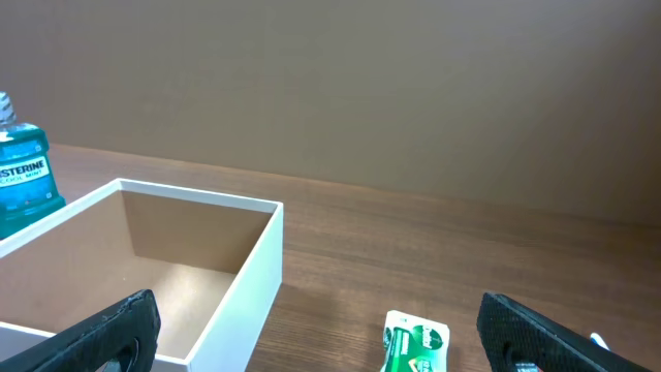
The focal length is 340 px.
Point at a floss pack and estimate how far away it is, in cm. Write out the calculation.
Pixel: (415, 346)
Edges: (383, 341), (448, 345)
Apparent size = sqrt((448 - 383)^2 + (345 - 341)^2) = 65 px
Physical size: about 5.4 cm
Distance from the camera = focal length * physical size / apparent size = 340 * 5.4 / 65 = 28.2 cm
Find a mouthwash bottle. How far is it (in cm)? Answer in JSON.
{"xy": [21, 181], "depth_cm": 39.6}
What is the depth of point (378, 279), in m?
0.398
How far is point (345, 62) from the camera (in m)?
0.549
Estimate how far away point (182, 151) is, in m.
0.673
